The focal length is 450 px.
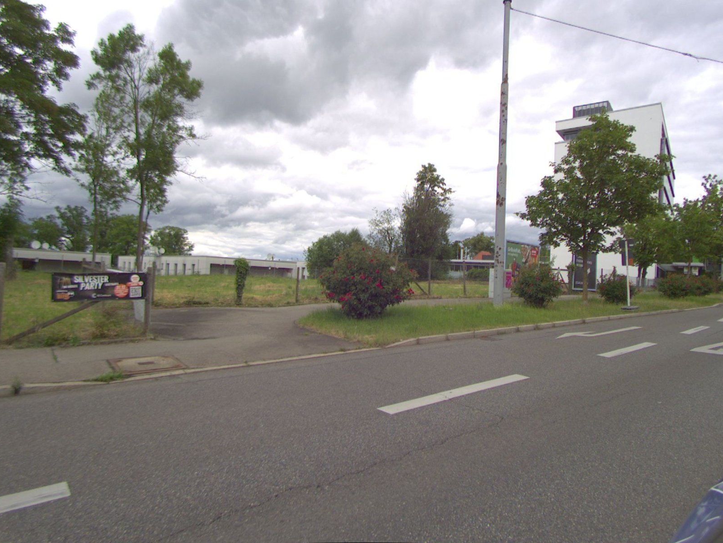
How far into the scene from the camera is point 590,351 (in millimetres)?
9120

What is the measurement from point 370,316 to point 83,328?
21.1ft

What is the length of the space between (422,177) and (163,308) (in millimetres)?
47788

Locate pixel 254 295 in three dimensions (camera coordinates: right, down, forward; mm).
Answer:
(-4164, 889, 17576)

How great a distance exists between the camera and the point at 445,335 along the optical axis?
10.3 m

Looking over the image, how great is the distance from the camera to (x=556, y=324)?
1344 centimetres

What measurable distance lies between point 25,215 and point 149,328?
57.6 ft

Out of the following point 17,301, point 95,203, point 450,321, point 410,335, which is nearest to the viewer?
point 410,335

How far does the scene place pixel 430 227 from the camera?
176 ft

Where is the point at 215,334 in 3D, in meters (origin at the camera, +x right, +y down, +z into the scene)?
(-3.19, 1.33, 9.84)

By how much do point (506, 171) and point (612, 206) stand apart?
6299 mm

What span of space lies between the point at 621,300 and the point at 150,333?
21.3m

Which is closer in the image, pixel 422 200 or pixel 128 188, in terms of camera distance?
pixel 128 188

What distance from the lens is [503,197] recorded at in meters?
16.5

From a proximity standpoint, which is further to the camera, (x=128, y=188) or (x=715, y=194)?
(x=715, y=194)

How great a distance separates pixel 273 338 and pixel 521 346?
5282 millimetres

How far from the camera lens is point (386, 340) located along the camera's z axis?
9.39 meters

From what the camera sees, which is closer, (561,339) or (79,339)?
(79,339)

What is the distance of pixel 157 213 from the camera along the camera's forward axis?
116 ft

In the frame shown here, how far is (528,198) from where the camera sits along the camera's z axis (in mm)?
22723

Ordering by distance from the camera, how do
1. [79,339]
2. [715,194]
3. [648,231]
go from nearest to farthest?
[79,339], [715,194], [648,231]

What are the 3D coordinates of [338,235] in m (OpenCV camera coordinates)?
(-2.54, -3.85, 49.42)

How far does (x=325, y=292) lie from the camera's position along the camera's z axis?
11.9m
